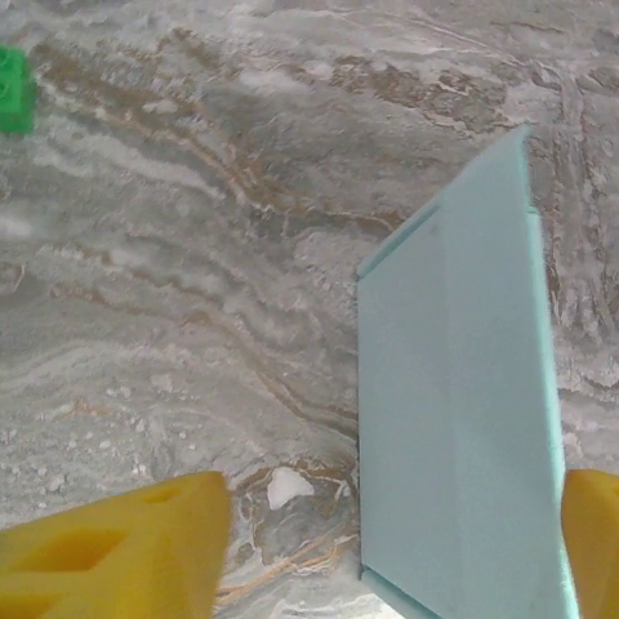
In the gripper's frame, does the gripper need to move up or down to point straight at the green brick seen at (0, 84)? up
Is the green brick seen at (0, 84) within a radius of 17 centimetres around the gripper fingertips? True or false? false
